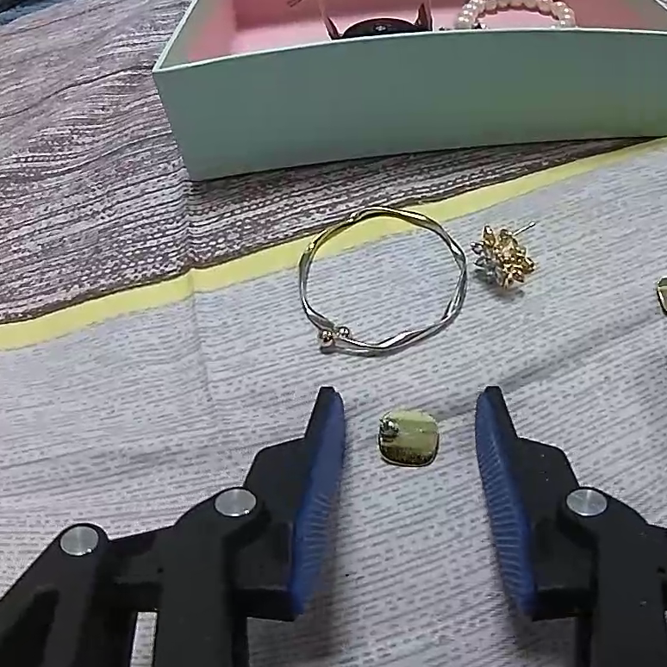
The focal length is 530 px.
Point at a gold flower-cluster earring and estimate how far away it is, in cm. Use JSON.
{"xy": [501, 258], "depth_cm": 14.5}
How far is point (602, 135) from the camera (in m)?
0.195
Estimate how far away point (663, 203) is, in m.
0.169
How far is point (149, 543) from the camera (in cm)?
7.0
